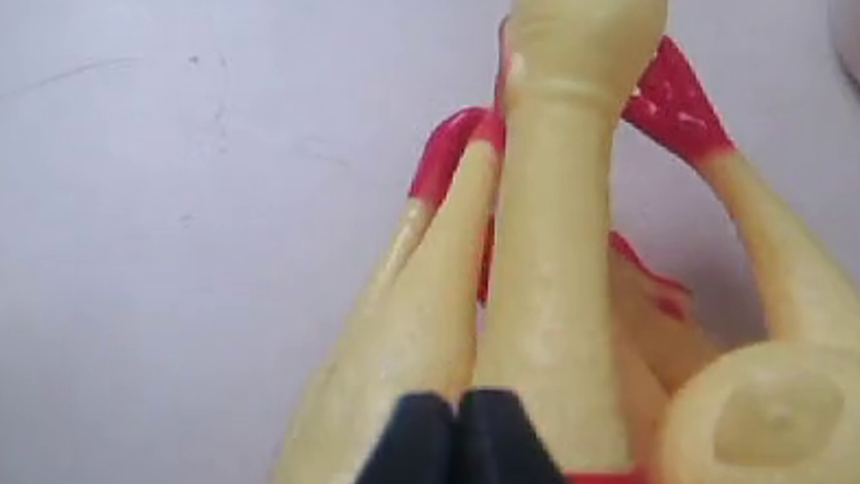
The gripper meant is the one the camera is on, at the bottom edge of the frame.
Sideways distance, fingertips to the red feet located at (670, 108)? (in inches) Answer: Should be 2.6 inches right.
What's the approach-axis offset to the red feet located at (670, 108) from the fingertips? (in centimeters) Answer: Roughly 20.0 centimeters ahead of the tips.
